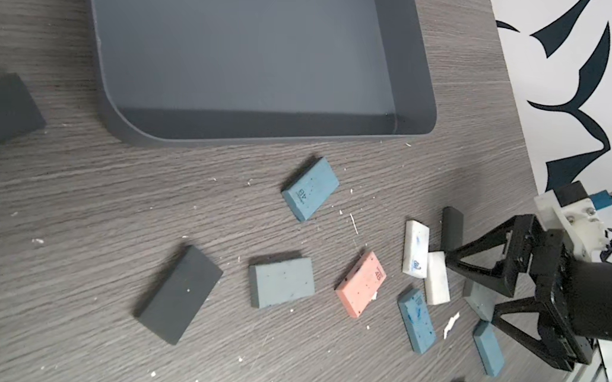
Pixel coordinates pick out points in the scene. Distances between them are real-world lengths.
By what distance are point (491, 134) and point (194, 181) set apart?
42.6 cm

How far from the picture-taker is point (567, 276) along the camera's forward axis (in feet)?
0.976

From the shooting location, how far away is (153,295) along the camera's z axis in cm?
21.3

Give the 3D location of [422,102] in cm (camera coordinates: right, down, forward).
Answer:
(10.9, -7.6, 36.1)

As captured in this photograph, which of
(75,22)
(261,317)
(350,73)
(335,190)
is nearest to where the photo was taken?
(75,22)

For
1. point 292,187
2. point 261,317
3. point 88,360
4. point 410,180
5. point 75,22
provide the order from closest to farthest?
point 88,360 → point 75,22 → point 261,317 → point 292,187 → point 410,180

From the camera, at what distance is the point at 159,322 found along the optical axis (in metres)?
0.212

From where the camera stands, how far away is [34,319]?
188 mm

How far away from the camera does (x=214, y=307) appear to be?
241 millimetres

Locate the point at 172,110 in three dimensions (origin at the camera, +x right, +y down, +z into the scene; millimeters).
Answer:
(-80, -45, 243)

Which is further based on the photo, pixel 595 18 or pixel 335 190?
pixel 595 18

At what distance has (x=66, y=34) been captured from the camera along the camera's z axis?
21.7cm

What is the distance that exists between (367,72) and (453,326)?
0.809ft

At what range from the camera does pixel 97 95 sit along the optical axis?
0.208 m

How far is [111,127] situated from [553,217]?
14.03 inches

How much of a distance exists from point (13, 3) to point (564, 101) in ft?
2.179

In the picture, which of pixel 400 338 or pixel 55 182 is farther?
pixel 400 338

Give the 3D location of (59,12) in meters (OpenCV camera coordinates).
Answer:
(-0.130, -0.088, 0.216)

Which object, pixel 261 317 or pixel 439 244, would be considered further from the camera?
pixel 439 244

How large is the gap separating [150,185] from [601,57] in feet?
2.049

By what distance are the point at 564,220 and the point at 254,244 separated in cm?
27.0

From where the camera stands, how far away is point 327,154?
12.64 inches

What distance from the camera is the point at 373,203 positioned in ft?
1.134
